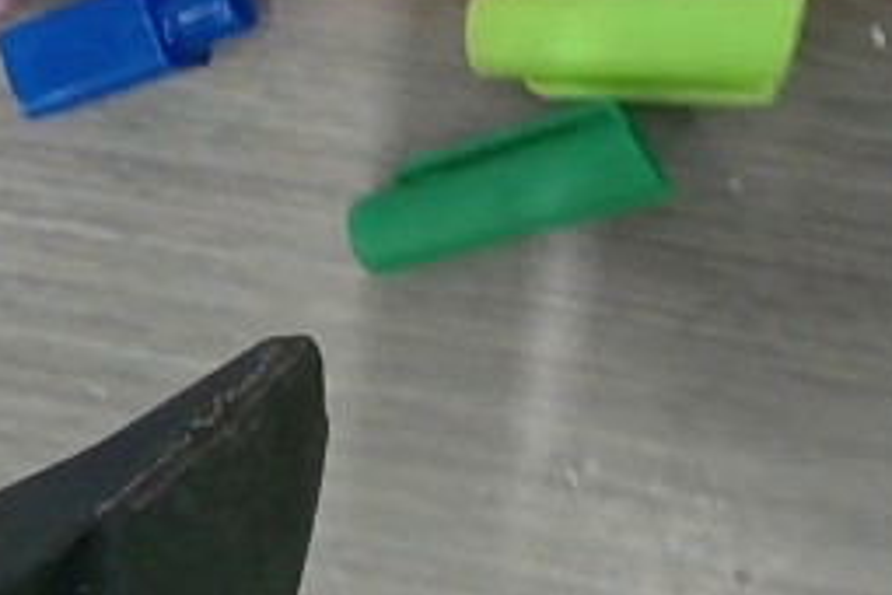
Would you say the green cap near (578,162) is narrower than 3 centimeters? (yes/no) yes
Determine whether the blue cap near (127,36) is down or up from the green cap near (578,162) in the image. up
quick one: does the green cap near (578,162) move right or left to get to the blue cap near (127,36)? left
